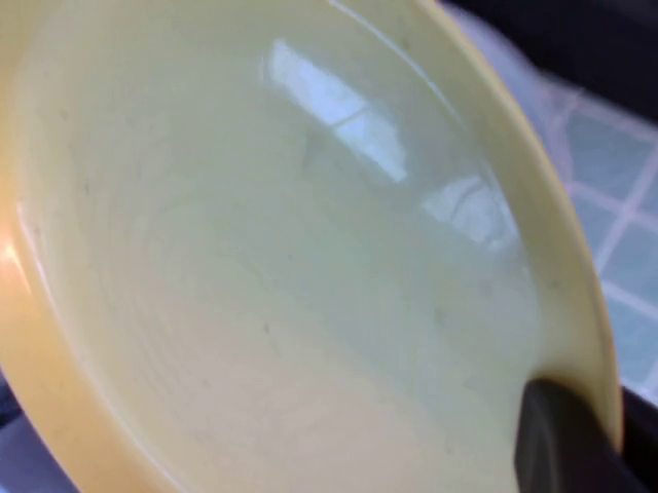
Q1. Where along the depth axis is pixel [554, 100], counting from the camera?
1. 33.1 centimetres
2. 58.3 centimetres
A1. 1

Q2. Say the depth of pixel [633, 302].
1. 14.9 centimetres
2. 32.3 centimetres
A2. 2

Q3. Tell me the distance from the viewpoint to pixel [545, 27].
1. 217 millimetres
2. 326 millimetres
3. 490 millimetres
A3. 2

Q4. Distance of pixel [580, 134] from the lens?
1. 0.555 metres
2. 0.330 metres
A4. 2

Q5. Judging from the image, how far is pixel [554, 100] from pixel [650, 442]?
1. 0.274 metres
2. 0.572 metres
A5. 1

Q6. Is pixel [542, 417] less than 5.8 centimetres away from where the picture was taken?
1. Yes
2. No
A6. 2

